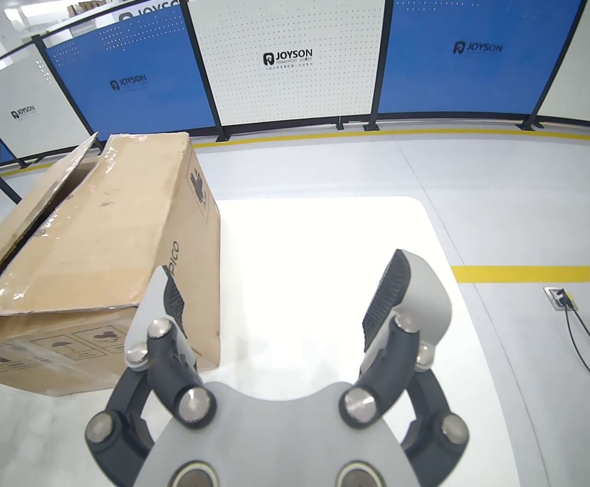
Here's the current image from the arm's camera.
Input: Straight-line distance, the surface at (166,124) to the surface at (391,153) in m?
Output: Straight line: 2.25 m.
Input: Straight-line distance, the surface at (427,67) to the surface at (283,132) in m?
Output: Straight line: 1.40 m.
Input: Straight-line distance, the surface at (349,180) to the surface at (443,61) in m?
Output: Straight line: 1.41 m.
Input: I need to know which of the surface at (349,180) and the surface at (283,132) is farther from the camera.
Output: That's the surface at (283,132).
